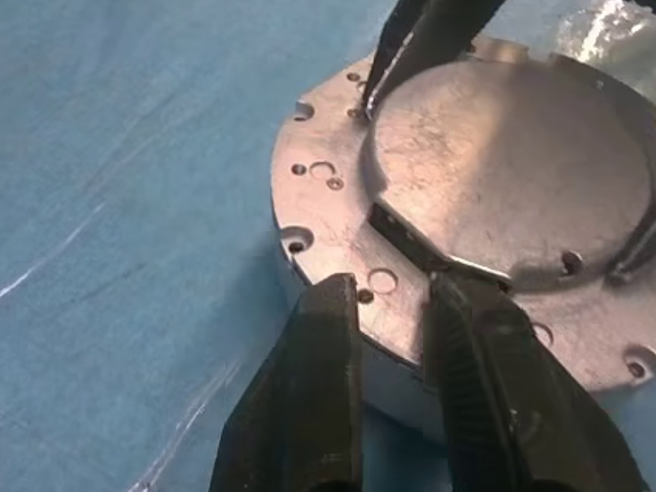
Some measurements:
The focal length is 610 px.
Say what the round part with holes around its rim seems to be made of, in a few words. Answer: Bare metal
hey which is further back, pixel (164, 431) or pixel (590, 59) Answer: Pixel (590, 59)
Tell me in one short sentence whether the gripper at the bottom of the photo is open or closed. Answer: The gripper is partly open, with a gap between its two fingers.
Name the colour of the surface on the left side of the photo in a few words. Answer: Light blue
